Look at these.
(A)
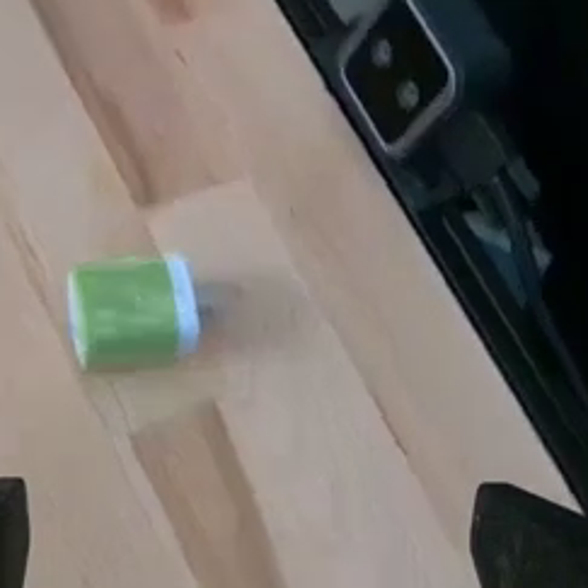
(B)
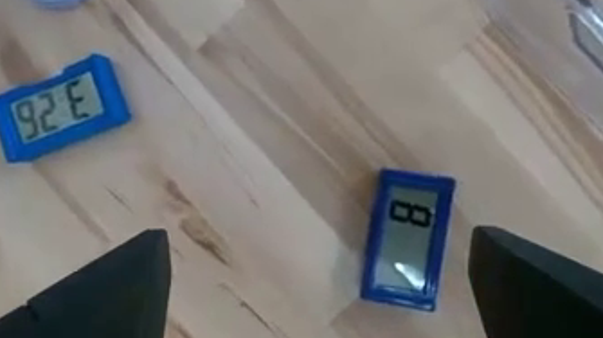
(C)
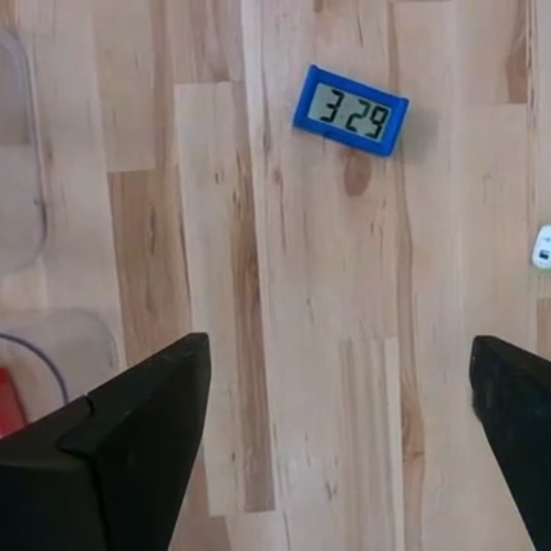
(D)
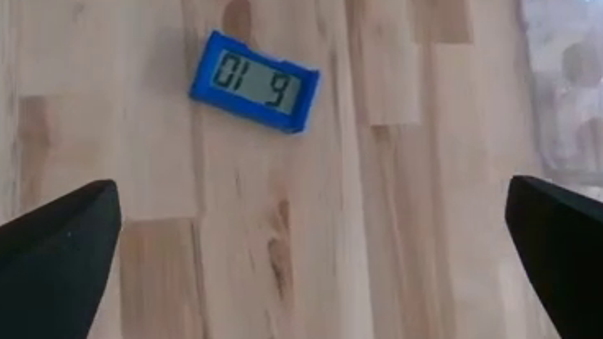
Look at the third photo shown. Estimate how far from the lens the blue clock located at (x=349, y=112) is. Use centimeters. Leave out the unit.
29.3
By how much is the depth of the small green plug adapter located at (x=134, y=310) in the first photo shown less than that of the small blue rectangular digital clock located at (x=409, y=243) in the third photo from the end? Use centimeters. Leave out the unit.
3.9
